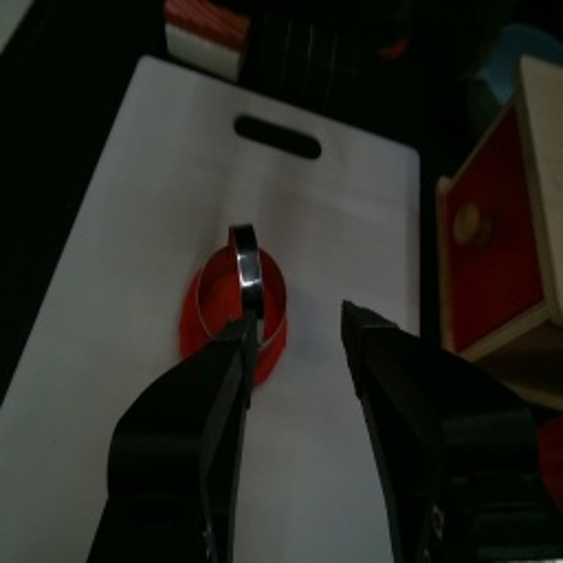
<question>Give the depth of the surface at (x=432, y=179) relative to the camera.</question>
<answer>~33.6 cm</answer>
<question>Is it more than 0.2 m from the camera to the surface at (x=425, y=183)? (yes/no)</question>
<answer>yes</answer>
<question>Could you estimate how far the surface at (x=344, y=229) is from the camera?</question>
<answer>~30.0 cm</answer>
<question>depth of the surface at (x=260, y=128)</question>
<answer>~32.1 cm</answer>
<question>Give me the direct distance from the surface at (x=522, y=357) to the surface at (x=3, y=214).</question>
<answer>~38.4 cm</answer>
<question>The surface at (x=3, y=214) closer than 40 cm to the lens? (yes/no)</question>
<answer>yes</answer>
